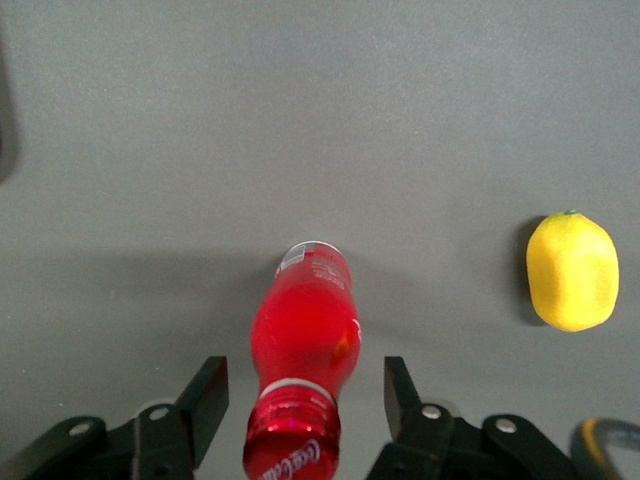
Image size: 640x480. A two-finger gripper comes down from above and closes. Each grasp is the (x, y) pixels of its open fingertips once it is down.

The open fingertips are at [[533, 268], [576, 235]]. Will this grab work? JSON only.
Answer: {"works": false, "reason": "too_narrow"}

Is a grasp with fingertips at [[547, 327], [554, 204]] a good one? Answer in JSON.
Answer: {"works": true}

